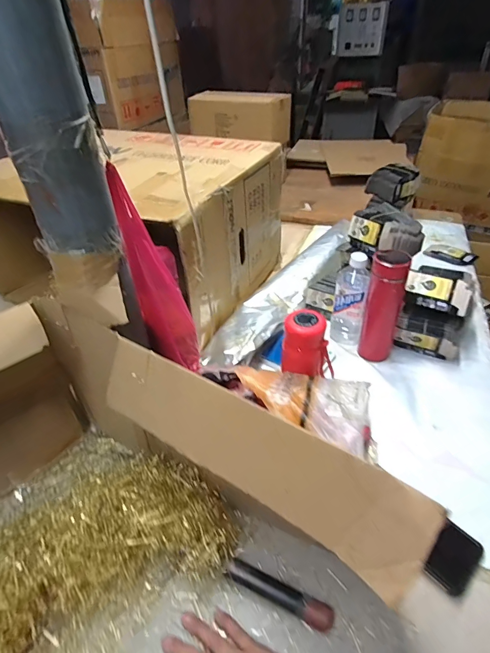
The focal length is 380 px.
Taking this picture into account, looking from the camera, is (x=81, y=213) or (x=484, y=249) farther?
(x=484, y=249)

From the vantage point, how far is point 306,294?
34.89 inches

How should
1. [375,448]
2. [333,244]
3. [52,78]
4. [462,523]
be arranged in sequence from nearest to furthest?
1. [52,78]
2. [462,523]
3. [375,448]
4. [333,244]

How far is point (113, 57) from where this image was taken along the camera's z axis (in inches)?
60.98

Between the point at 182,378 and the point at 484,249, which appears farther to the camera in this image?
the point at 484,249

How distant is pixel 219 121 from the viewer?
53.56 inches

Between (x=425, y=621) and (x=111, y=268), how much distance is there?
1.806 feet

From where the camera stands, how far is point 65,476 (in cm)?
59.2

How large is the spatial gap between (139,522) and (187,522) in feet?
0.190

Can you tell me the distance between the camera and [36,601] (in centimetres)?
42.4

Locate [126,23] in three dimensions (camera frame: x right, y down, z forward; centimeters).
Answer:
(-47.3, -120.4, 149.9)

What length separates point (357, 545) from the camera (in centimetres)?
30.8

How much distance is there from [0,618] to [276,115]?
146.6cm

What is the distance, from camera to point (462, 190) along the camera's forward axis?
71.78 inches

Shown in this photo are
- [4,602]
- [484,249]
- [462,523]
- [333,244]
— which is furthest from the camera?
[484,249]

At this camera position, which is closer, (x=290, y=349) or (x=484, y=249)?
(x=290, y=349)

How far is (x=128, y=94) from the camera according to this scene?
5.403 ft

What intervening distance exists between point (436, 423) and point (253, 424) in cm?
43.1

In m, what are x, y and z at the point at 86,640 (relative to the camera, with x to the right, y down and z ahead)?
(-0.180, 0.357, 0.428)

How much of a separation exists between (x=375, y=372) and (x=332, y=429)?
0.881 feet

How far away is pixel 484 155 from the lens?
1689mm

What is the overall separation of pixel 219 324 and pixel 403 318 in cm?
38.5

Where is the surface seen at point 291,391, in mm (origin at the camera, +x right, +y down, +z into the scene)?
(72, 99, 578)
